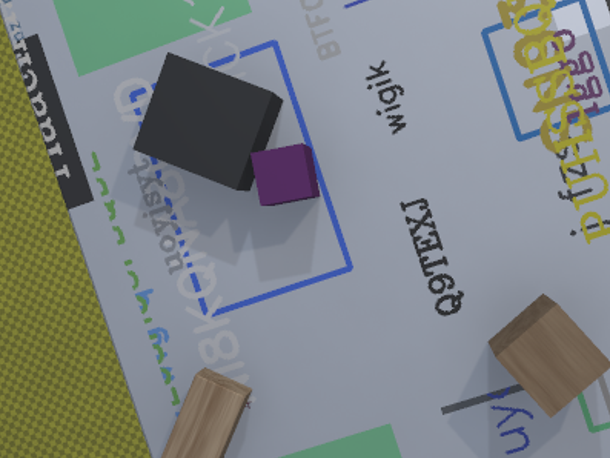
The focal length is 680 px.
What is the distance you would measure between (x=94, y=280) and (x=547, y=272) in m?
0.23

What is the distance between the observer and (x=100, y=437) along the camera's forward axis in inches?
47.36

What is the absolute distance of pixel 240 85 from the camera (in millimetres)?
326

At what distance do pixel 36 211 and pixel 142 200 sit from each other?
3.034 ft

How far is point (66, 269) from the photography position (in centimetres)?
120.3

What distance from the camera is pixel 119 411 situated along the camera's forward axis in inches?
47.07

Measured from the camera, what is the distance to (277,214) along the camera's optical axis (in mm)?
351

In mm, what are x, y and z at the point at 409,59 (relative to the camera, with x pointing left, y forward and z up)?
(-52, 337, 85)

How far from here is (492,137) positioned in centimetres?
33.1

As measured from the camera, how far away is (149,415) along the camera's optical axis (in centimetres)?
36.6

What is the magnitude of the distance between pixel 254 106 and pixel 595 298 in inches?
7.51

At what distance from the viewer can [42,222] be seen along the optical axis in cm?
120.8

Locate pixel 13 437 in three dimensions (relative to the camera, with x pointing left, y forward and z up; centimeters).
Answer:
(50.4, 123.0, -36.2)
